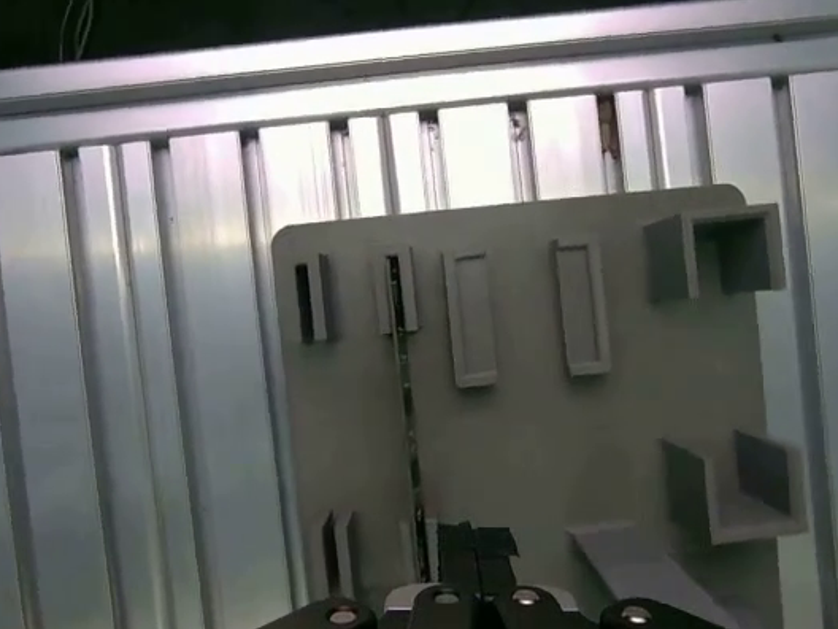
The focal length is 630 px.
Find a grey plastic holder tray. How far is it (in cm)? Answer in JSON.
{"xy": [557, 377], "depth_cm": 27.2}
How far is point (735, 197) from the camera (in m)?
0.274
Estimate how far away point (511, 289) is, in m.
0.271
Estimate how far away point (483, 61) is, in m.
0.285
